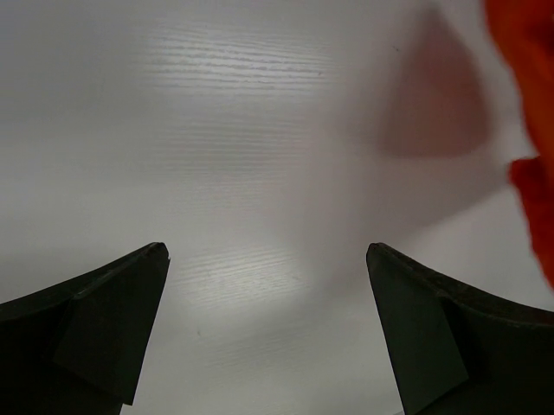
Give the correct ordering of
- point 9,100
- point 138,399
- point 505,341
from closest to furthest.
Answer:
point 505,341 < point 9,100 < point 138,399

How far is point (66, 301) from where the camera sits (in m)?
0.083

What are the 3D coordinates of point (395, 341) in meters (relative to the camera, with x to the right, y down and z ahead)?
(0.041, 0.045, 0.118)

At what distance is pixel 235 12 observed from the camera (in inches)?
10.46

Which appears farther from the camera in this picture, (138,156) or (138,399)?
(138,399)

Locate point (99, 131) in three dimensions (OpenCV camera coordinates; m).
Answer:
(-0.130, -0.058, 0.242)

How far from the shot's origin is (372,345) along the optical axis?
0.405 meters

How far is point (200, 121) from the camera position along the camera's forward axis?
0.889 ft

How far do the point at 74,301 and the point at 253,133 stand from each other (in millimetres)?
228

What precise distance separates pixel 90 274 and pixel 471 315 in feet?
0.343

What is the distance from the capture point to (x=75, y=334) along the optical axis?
3.31 inches

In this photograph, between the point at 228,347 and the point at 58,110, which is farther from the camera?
the point at 228,347

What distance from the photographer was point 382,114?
34.5cm

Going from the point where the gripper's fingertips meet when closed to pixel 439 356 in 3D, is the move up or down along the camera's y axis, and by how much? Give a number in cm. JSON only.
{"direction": "down", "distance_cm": 2.0}

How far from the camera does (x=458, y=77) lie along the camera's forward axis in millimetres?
380

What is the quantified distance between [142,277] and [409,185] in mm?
327

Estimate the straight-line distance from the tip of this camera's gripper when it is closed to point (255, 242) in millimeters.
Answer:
164

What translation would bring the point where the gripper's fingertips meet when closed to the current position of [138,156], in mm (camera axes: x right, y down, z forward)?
(-101, -59, 107)

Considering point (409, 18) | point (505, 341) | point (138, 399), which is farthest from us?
point (409, 18)

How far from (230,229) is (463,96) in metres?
0.310

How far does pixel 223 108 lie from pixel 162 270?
171 millimetres

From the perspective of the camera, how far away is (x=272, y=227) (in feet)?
1.040

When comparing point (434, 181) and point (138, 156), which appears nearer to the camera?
point (138, 156)

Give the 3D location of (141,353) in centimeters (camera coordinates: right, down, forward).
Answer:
(-5.1, 5.2, 12.4)

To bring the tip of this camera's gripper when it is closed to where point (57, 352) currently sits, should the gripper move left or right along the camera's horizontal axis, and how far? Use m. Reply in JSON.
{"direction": "left", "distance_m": 0.045}

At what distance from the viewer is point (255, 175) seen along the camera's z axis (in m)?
0.300

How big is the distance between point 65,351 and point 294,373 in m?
0.324
